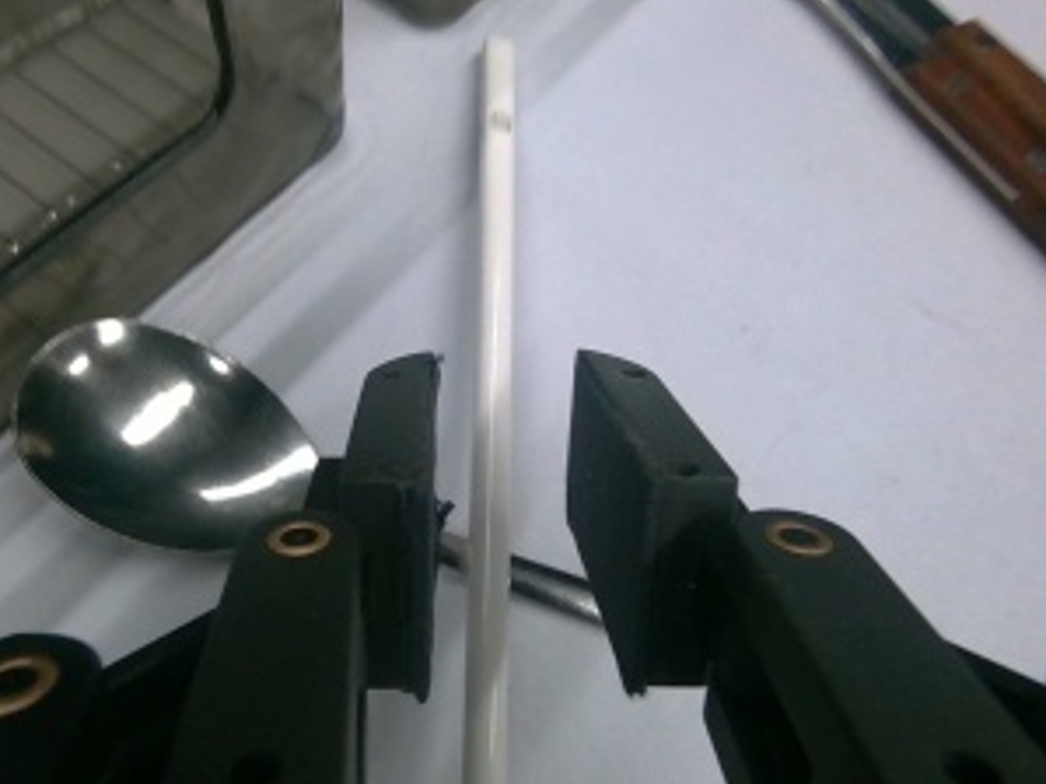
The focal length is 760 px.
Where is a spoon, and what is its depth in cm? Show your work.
Pixel: (162, 442)
Edge pixels: (128, 537), (197, 343)
Span in the image = sqrt((197 - 128)^2 + (537 - 343)^2) = 206 px
True span: about 3.5 cm
Distance = focal length * true span / span in the image = 760 * 3.5 / 206 = 12.9 cm
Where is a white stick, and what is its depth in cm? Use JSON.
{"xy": [484, 715], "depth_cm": 11.1}
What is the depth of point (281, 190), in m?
0.163
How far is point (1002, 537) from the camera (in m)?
0.140
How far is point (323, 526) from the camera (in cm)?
7.1
